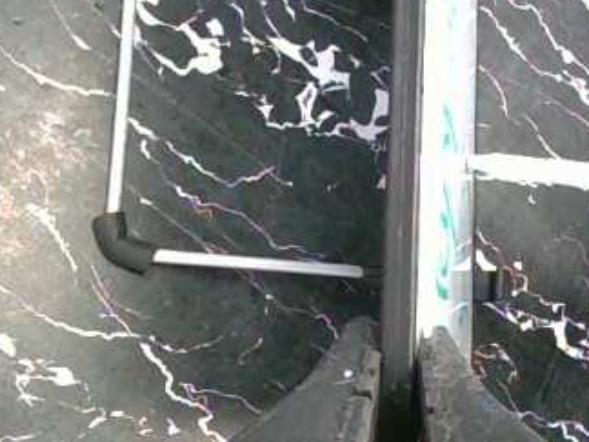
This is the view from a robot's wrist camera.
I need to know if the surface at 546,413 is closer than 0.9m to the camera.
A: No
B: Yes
B
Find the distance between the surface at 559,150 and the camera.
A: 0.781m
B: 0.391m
B
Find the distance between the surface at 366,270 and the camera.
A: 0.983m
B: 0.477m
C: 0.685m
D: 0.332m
D
